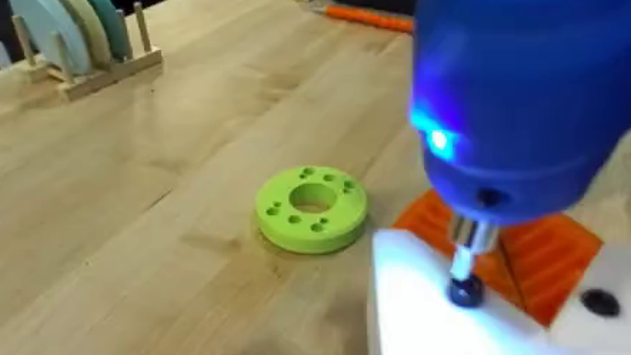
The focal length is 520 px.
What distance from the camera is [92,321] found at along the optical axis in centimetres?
34.9

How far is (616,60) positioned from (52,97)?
59.6 centimetres

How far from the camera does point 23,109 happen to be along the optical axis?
559 millimetres

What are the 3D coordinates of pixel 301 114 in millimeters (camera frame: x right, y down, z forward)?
(-14, -67, 551)

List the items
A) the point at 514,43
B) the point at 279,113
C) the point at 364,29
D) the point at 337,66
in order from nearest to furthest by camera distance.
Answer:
the point at 514,43 → the point at 279,113 → the point at 337,66 → the point at 364,29

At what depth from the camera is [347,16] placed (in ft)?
2.490

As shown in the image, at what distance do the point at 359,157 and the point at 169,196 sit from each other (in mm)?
173

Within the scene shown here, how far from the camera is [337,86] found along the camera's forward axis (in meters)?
0.605

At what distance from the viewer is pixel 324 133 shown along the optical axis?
52.4 cm

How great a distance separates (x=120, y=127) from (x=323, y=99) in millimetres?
211

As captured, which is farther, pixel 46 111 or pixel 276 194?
pixel 46 111

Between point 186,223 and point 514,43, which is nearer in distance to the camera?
point 514,43

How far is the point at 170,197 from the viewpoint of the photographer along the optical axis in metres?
0.446

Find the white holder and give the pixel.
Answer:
(427, 317)

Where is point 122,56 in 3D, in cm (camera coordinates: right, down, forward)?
(-21.7, -13.7, 59.9)

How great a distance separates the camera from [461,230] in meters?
0.109

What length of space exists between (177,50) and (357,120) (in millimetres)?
274

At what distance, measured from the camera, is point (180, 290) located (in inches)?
14.47
